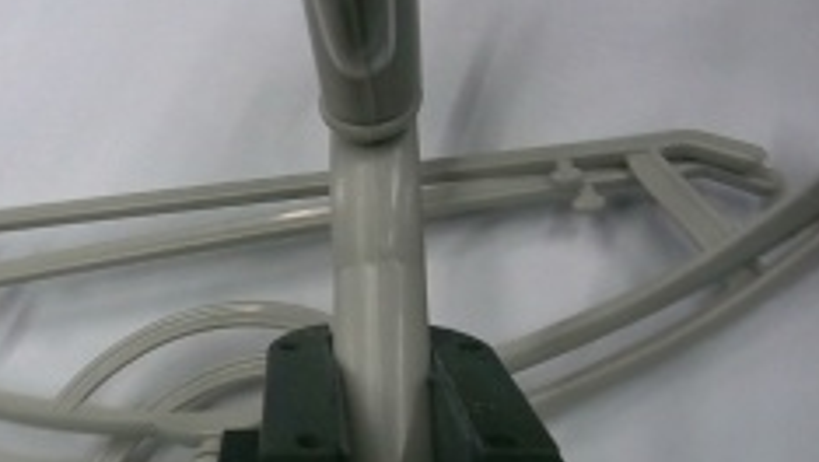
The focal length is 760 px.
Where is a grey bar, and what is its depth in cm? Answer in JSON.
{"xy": [376, 250], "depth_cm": 11.3}
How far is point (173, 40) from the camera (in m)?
0.389
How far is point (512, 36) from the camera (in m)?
0.332
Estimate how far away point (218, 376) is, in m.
0.266
